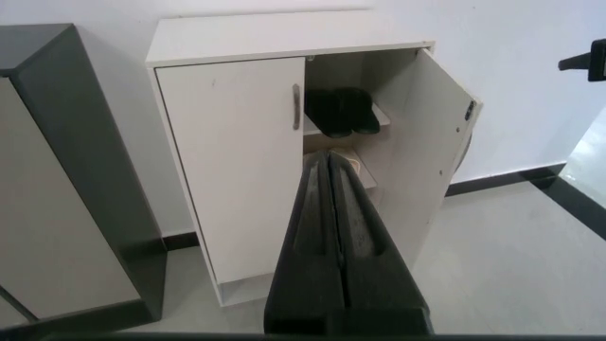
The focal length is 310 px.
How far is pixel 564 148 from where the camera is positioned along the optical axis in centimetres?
133.2

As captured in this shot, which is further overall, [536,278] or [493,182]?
[493,182]

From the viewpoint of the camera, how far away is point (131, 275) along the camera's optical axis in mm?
737

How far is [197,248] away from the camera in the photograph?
3.520ft

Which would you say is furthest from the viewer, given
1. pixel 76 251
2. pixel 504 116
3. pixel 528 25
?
pixel 504 116

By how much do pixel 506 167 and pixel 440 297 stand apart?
2.260 feet

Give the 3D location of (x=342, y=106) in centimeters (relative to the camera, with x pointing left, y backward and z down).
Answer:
(-9.8, -71.0, -15.3)

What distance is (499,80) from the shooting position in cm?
100.0

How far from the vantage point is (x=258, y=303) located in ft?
3.084

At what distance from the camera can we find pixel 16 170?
1.660ft

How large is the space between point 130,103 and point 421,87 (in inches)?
25.39

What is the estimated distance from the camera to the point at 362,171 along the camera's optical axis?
2.817 feet

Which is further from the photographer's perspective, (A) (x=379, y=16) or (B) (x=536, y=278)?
(B) (x=536, y=278)

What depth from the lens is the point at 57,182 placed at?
21.01 inches

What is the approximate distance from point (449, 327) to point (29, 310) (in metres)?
1.073

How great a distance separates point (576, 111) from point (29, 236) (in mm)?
1711

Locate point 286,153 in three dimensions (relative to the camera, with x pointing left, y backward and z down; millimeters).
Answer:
(24, -616, -40)

